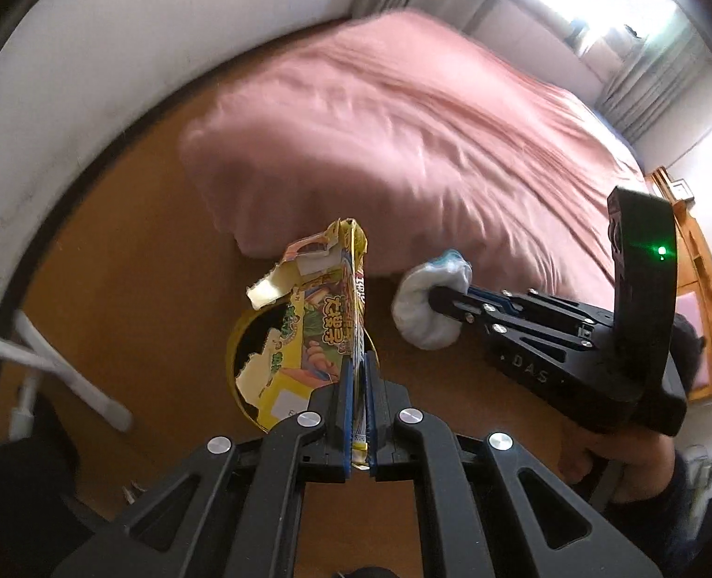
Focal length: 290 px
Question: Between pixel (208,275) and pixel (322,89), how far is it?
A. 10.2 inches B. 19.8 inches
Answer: B. 19.8 inches

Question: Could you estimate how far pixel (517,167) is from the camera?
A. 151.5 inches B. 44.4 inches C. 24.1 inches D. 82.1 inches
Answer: C. 24.1 inches

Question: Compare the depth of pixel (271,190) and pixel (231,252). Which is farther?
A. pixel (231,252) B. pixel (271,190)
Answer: A. pixel (231,252)

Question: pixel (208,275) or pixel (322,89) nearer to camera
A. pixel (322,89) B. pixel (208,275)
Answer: A. pixel (322,89)

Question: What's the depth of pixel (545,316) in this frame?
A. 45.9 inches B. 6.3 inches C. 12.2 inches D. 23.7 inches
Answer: B. 6.3 inches

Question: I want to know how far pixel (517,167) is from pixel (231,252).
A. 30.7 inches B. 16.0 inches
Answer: A. 30.7 inches

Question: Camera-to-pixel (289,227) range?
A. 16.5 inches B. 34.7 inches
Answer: A. 16.5 inches

